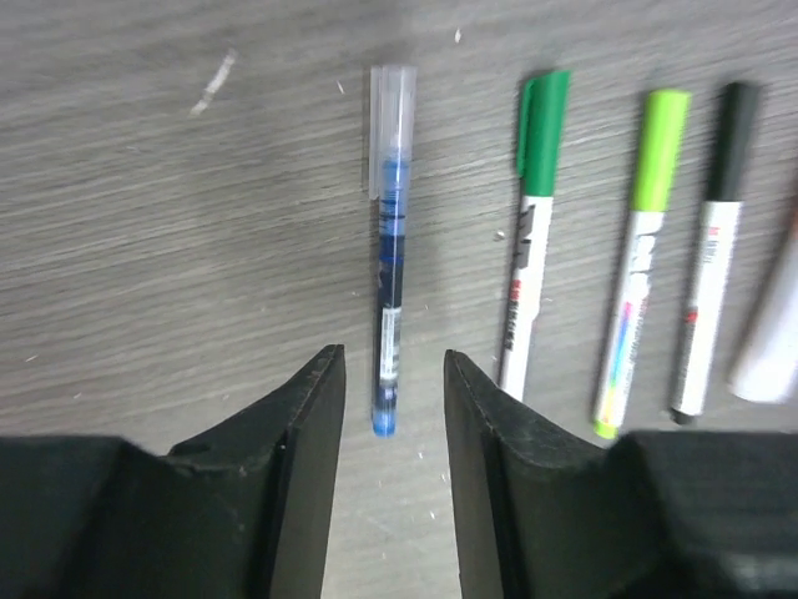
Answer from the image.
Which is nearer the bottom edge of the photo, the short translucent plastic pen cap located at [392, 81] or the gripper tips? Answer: The gripper tips.
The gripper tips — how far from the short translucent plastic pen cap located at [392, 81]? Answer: 9.3 centimetres.
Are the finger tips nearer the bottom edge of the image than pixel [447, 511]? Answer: No.
